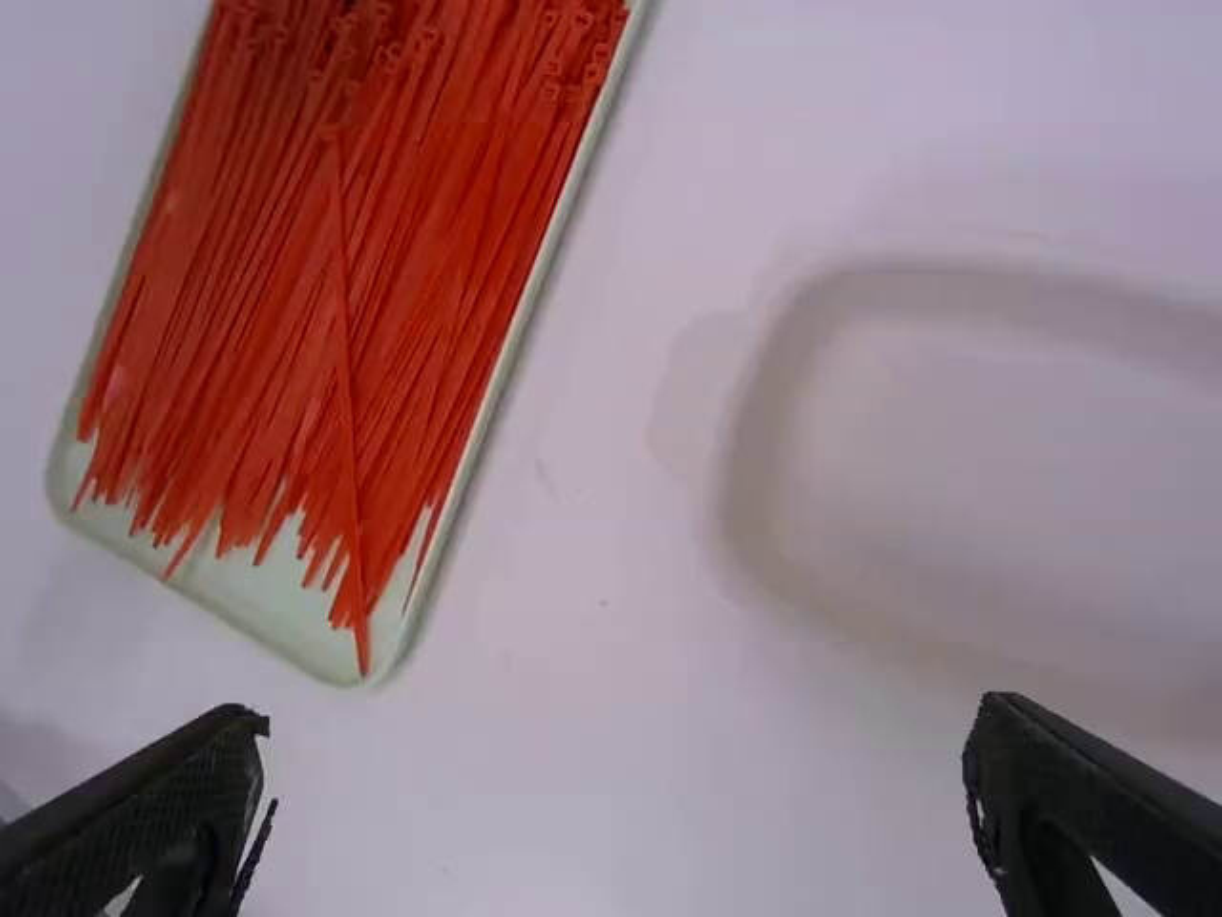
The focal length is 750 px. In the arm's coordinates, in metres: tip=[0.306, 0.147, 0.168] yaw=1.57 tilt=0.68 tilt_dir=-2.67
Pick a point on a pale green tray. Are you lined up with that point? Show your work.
Pale green tray: at (260, 600)
Where the gripper would land if lowered straight down: (808, 630)
Offset right in the picture ≈ -0.266 m
Offset up in the picture ≈ 0.010 m
Picture right, in the arm's axes = (cos(yaw), sin(yaw)) = (cos(1.57), sin(1.57)) = (0.001, 1.000)
Picture up, in the arm's axes = (-sin(yaw), cos(yaw)) = (-1.000, 0.001)
Move = offset right × picture right + offset up × picture up = -0.266 × (0.001, 1.000) + 0.010 × (-1.000, 0.001) = (-0.010, -0.266) m
Target = tip + move = (0.306, 0.147) + (-0.010, -0.266) = (0.296, -0.119) m
Distance to move = √((-0.010)² + (-0.266)²) = 0.266 m
Lined up (within 0.02 m)? 0.266 ≥ 0.02, so no
